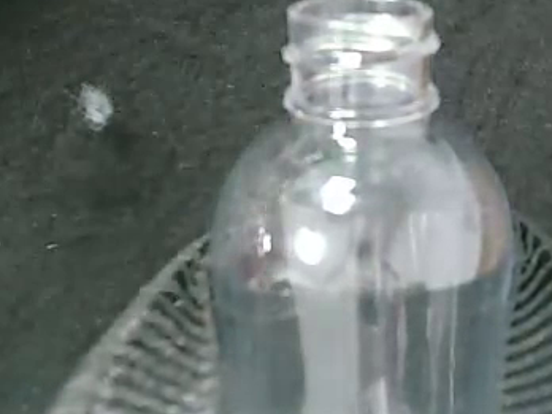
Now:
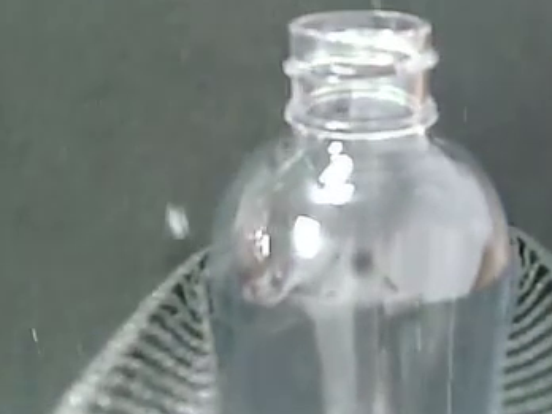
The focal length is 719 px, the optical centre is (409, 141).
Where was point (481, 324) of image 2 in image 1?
moved
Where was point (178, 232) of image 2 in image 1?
[98, 114]
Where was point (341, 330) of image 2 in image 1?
moved
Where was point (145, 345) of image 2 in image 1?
on the gripper
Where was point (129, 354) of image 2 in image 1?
on the gripper
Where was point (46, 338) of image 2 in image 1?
out of view
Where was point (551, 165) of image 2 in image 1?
out of view
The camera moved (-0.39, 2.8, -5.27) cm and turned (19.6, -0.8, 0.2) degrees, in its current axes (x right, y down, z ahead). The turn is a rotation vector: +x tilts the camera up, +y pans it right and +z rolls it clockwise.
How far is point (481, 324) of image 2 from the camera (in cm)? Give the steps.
In image 1: it moved, so can't triangulate
Depth by eye ≈ 10.0 cm
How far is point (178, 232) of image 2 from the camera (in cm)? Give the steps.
In image 1: (98, 114)
Lens distortion: small
Without the rotation = (98, 114) rotated by (-19.6, 0.8, -0.2) degrees = (96, 368)
Shift in y = 368 − 232 = 136 px
Pixels from centre = 368 − 141 = 227 px
Depth = (focal length × move down − pixels from centre × move ahead) / shift = (719 × 2.8 − 227 × (-5.27)) / 136 = (2013.2 − (-1196.29)) / 136 = 3209.49 / 136 = 23.6 cm
